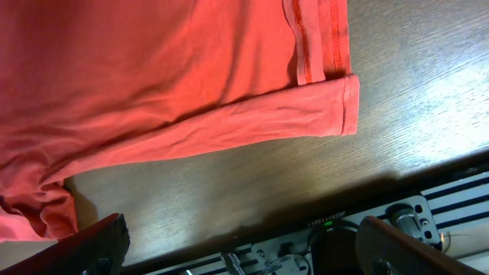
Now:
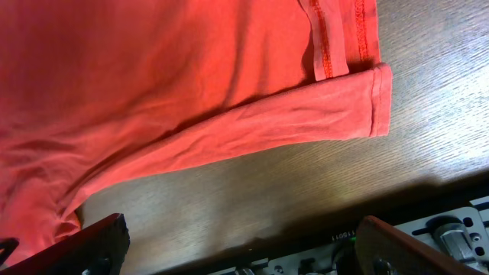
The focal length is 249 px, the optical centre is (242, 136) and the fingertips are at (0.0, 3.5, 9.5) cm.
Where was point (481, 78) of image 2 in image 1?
[428, 90]
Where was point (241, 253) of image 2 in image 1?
[227, 240]
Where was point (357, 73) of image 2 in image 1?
[331, 80]
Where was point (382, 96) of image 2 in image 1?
[351, 101]
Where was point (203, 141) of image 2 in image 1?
[198, 133]
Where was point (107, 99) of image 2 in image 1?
[112, 91]
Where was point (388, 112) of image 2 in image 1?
[356, 114]
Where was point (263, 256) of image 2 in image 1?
[246, 242]
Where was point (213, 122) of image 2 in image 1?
[208, 116]
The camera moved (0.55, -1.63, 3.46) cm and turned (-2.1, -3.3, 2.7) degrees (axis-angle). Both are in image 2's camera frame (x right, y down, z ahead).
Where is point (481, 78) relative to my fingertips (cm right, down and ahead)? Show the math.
Match in image 1: (428, 90)
Lens distortion: small
With the camera's turn undone = (428, 90) rotated by (2.1, 3.3, -2.7) degrees = (450, 69)
Disparity in x = 450 - 481 = -31 px
Pixels from centre = 450 - 242 = 208 px
Depth = (focal length * move right - pixels from centre * move ahead) / disparity = (249 * 0.55 - 208 * 3.46) / (-31) = (136.95 - 719.68) / (-31) = -582.73 / (-31) = 18.8 cm
Right of the camera ≈ 18.3 cm
Down from the camera ≈ -4.5 cm
Offset = (right, down, depth) - fingertips = (18.3, -4.5, 18.8) - (0.0, 3.5, 9.5) = (18.3, -8.0, 9.3) cm
If I closed now, would that point be between the fingertips? no
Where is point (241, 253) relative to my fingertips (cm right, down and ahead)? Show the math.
Match in image 1: (227, 240)
Lens distortion: small
With the camera's turn undone = (227, 240) rotated by (2.1, 3.3, -2.7) degrees = (246, 230)
Disparity in y = 230 - 253 = -23 px
Pixels from centre = 230 - 136 = 94 px
Depth = (focal length * move down - pixels from centre * move ahead) / disparity = (249 * (-1.63) - 94 * 3.46) / (-23) = (-405.87 - 325.24) / (-23) = -731.11 / (-23) = 31.8 cm
Right of the camera = (x - centre x) * depth / focal length = (241 - 242) * 31.8 / 249 = -0.1 cm
Down from the camera = (y - centre y) * depth / focal length = (253 - 136) * 31.8 / 249 = 14.9 cm
Offset = (right, down, depth) - fingertips = (-0.1, 14.9, 31.8) - (0.0, 3.5, 9.5) = (-0.1, 11.4, 22.3) cm
If I closed now, would that point be between the fingertips? no
